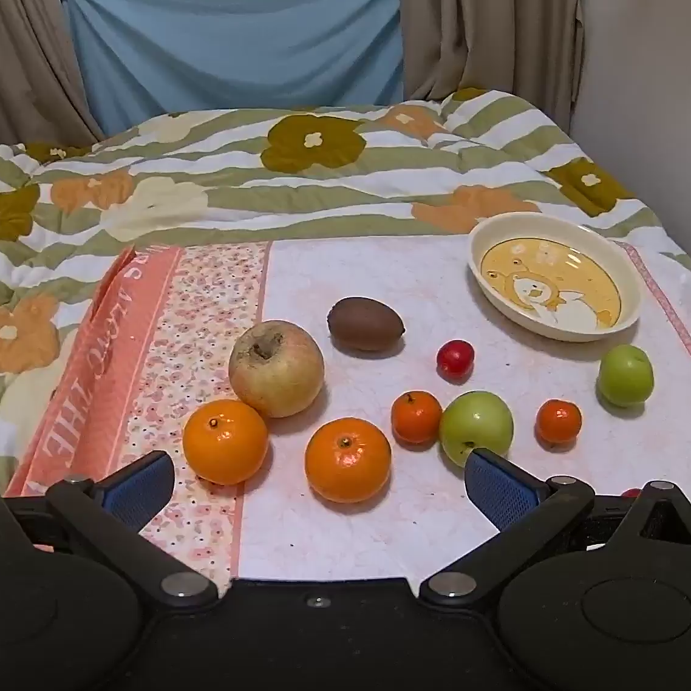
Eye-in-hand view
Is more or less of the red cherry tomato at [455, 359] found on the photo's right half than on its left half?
more
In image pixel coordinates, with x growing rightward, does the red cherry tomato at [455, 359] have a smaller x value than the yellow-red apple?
no
